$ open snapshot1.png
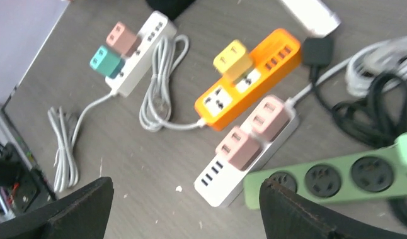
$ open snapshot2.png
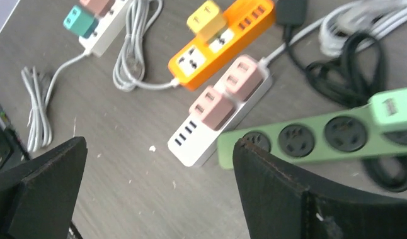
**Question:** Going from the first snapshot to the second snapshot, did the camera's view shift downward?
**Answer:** yes

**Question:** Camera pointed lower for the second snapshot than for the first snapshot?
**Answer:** yes

